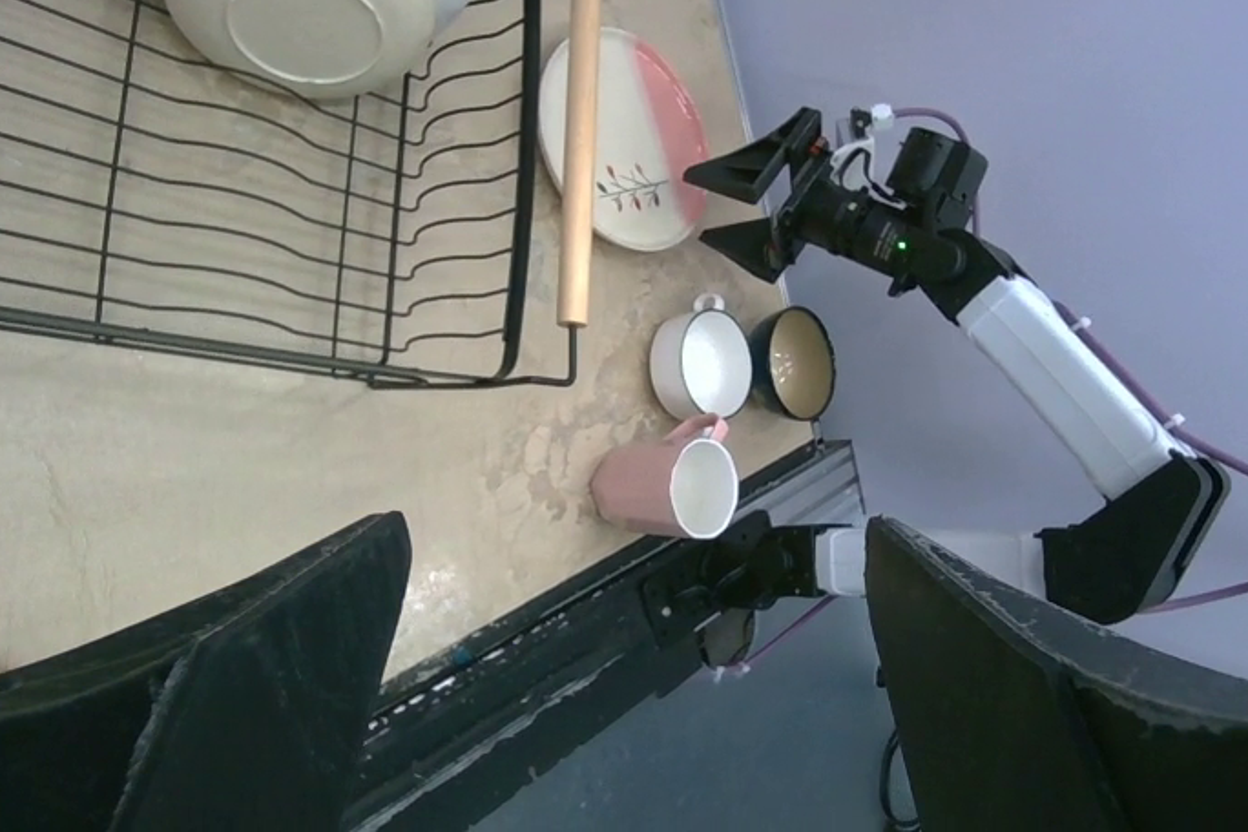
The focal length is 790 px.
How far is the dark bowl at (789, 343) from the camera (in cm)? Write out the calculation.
Physical span ≈ 11.8 cm
Edge pixels: (791, 307), (796, 418)
Apparent span = √((796 − 791)² + (418 − 307)²) = 111 px
Depth = focal length × physical span / apparent span = 790 × 11.8 / 111 = 84.0 cm
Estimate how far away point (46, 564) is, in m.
0.427
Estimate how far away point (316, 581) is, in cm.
10.8
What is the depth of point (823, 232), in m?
0.692
